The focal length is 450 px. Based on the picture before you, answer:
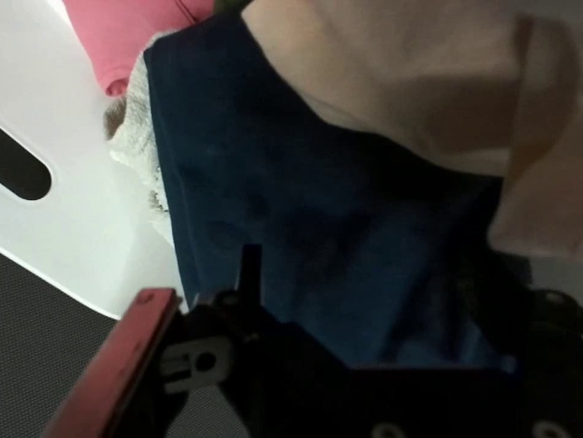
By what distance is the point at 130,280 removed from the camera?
0.357 meters

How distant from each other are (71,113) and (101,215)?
78 mm

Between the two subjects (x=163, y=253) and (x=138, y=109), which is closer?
(x=138, y=109)

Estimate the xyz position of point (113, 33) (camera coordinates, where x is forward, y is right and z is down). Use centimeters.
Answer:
(27.7, -11.1, -11.6)

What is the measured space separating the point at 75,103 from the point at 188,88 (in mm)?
168

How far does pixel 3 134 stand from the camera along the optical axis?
28.9 cm

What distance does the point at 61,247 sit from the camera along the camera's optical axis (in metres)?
0.319

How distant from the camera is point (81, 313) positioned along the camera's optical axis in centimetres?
39.1

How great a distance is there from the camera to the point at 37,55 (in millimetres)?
300

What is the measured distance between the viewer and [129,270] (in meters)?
0.357

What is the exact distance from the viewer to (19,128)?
0.295 meters

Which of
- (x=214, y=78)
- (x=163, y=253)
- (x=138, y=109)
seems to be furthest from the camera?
(x=163, y=253)

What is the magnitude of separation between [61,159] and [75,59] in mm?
72

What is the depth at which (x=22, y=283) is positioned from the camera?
35.8 centimetres

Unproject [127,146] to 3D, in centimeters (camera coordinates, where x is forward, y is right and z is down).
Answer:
(23.8, -8.8, -3.9)

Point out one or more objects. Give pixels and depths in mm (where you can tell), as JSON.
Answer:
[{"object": "brighter pink garment", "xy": [120, 37], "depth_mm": 277}, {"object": "blue shirt", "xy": [285, 201]}]

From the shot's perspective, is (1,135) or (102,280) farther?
(102,280)

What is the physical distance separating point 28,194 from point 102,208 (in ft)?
0.179
